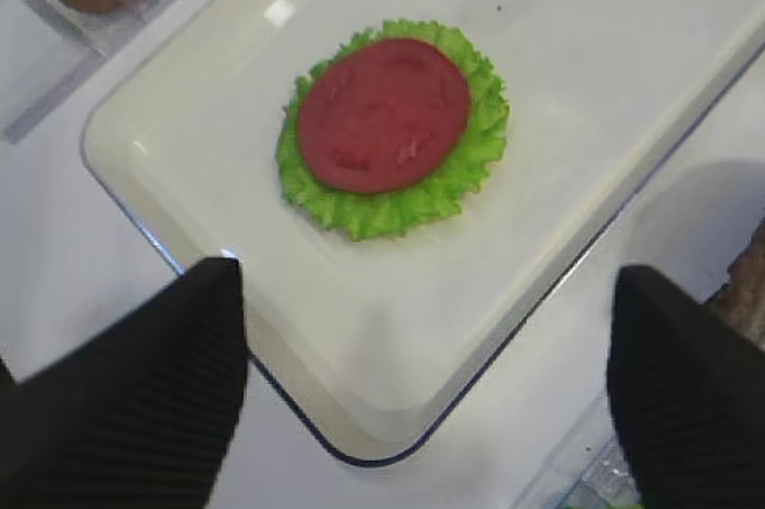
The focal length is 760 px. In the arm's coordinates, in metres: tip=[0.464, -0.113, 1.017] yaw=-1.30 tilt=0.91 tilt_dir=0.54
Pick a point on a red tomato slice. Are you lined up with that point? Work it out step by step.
Red tomato slice: pixel (383, 116)
Going straight down, the gripper lands at: (601, 447)
Error right in the image ≈ -0.083 m
Error up in the image ≈ 0.140 m
Image right, in the arm's axes = (cos(yaw), sin(yaw)) = (cos(-1.30), sin(-1.30)) = (0.267, -0.964)
Image up, in the arm's axes = (-sin(yaw), cos(yaw)) = (0.964, 0.267)
Move = error right × image right + error up × image up = -0.083 × (0.267, -0.964) + 0.140 × (0.964, 0.267) = (0.113, 0.117) m
Goal = tip + move = (0.464, -0.113) + (0.113, 0.117) = (0.577, 0.004) m
Distance to move = √(0.113² + 0.117²) = 0.163 m
Lined up (within 0.02 m)? 0.163 ≥ 0.02, so no
